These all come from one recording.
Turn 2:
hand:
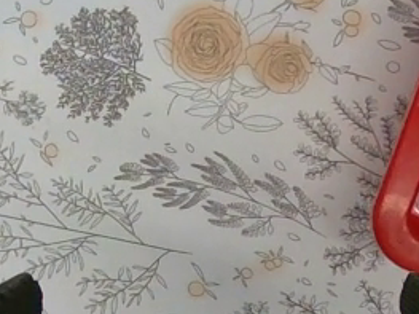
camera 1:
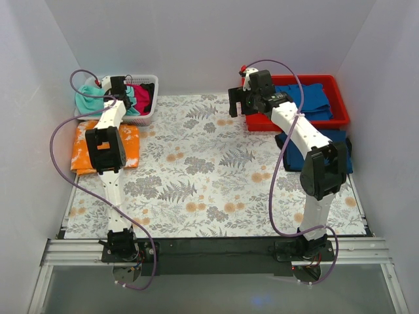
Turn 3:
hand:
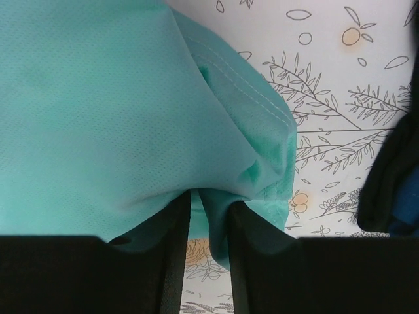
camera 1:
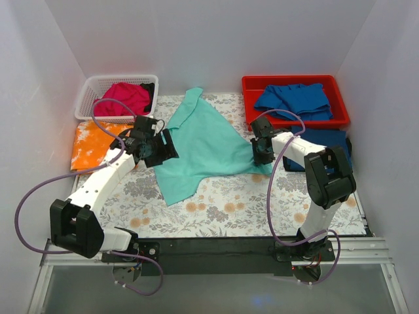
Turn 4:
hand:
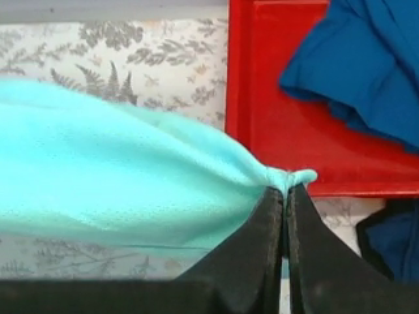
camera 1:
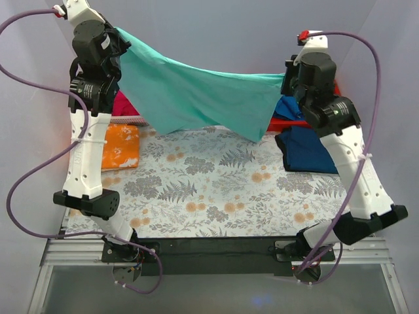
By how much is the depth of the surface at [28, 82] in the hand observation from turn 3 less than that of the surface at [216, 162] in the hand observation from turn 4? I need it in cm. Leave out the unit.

4.1

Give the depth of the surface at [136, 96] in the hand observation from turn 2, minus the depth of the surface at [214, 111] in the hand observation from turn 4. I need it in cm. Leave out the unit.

-27.0

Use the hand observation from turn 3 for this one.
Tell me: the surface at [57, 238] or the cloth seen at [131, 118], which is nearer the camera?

surface at [57, 238]

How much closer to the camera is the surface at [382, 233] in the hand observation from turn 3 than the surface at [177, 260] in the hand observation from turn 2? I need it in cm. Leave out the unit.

14.0

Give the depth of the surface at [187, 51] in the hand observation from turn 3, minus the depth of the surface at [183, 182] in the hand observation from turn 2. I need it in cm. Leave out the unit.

-21.7

